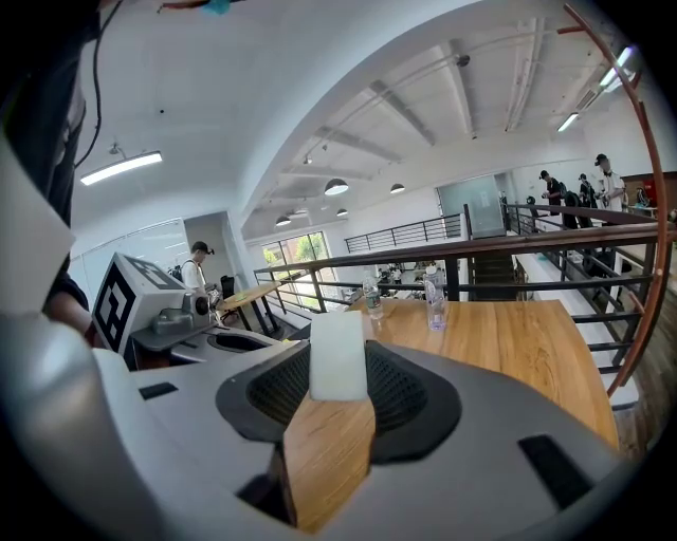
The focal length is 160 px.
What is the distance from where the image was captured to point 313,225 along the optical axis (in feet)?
19.759

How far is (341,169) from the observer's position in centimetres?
454.5

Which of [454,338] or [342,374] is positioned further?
[454,338]

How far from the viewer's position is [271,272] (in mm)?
2424

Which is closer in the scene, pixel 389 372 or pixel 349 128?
pixel 389 372

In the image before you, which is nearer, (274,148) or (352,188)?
(274,148)

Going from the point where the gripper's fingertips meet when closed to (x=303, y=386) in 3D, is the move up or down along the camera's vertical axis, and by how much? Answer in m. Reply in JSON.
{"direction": "down", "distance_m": 0.032}

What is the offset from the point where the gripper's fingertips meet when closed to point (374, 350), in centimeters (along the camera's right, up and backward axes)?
(2.8, 0.0, 1.4)

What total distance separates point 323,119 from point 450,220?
4.867 metres

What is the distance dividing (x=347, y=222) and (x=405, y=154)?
138.23 inches

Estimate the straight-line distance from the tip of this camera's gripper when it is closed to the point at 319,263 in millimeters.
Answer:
1318

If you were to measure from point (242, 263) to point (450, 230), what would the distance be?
5.596 meters

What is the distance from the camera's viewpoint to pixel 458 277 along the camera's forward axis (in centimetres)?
67.8

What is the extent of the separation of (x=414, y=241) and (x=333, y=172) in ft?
11.242

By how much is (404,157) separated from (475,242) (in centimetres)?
560.8

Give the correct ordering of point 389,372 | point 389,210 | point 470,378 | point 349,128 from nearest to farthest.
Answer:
point 470,378 < point 389,372 < point 349,128 < point 389,210

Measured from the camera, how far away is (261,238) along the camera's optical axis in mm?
4868

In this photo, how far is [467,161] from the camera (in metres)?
3.500

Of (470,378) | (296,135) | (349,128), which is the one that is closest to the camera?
(470,378)

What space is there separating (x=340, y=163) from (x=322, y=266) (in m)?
4.028

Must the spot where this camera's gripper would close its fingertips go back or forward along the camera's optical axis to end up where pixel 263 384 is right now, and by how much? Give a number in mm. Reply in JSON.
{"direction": "back", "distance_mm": 42}

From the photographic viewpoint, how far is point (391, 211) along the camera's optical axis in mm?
5510

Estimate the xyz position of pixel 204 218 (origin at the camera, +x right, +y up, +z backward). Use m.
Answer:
(-2.658, 0.920, -2.484)

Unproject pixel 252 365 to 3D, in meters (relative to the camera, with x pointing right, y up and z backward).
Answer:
(-0.047, -0.053, -0.070)

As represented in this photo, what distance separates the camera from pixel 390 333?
0.567 m

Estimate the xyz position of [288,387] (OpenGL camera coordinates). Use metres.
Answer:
(-0.033, -0.076, -0.082)

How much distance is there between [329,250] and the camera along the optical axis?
6.471 m
